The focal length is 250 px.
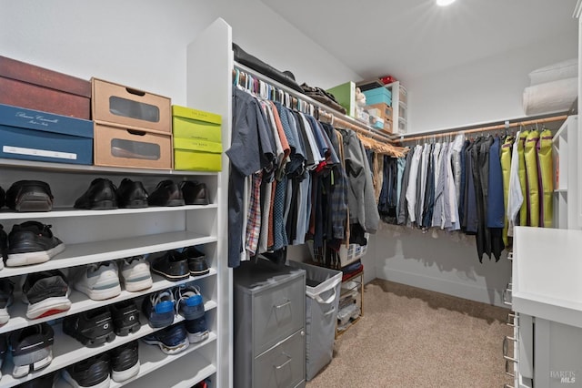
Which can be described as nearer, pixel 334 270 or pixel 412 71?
pixel 334 270

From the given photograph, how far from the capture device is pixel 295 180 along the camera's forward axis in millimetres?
1354

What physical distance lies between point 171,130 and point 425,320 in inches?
99.0

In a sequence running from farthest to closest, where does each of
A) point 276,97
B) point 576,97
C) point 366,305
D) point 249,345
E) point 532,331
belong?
1. point 366,305
2. point 576,97
3. point 276,97
4. point 249,345
5. point 532,331

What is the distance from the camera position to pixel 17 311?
2.71 feet

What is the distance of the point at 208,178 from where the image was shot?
1.26 meters

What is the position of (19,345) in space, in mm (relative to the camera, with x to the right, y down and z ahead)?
(-824, 460, 761)

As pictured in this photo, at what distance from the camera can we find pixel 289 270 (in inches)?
59.5

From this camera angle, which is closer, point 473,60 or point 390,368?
point 390,368

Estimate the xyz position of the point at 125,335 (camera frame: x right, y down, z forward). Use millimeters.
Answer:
(-647, 552, 979)

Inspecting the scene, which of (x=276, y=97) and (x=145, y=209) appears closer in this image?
(x=145, y=209)

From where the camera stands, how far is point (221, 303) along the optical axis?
121 centimetres

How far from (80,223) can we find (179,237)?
1.35 feet

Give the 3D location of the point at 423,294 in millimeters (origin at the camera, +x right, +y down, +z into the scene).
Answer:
(1469, 1116, 2785)

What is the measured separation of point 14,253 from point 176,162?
0.56 metres

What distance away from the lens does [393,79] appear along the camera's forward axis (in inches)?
112

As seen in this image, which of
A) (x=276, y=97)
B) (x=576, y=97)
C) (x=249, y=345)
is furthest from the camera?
(x=576, y=97)

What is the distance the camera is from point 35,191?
0.79 metres

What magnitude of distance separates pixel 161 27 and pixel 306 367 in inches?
84.0

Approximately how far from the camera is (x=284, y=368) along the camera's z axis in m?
1.37

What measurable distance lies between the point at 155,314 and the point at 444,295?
9.53 feet

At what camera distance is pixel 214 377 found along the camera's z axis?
125 cm

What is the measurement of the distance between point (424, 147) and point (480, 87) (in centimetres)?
86
